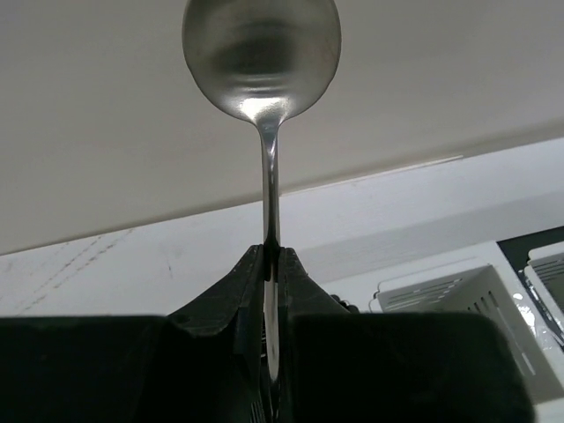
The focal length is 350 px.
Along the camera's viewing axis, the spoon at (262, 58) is 12 cm out.
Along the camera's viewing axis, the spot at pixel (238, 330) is 7 cm out.
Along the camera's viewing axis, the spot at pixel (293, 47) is 12 cm out.
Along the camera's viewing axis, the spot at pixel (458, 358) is 3 cm out.
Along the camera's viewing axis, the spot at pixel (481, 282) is 22 cm out.
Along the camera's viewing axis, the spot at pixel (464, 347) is 3 cm out.
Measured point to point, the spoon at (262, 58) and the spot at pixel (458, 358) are 12 cm apart.
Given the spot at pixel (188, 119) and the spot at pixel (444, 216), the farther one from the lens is the spot at pixel (444, 216).
